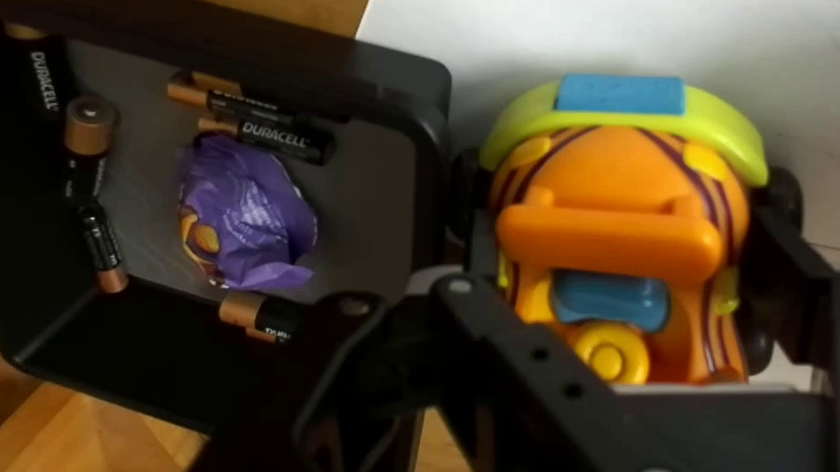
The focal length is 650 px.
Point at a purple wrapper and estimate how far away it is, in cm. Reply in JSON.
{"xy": [247, 216], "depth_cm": 21.6}
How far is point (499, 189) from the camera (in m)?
0.16
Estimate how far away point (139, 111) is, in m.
0.23
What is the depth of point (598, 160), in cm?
14.9
